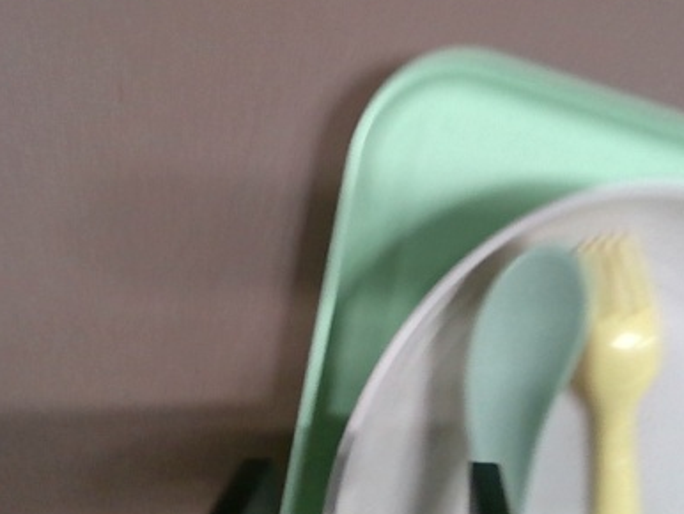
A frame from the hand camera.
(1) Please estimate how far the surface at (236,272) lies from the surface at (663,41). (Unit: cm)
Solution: 15.7 cm or so.
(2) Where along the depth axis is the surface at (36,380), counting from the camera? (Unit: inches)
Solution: Somewhere near 6.9 in.
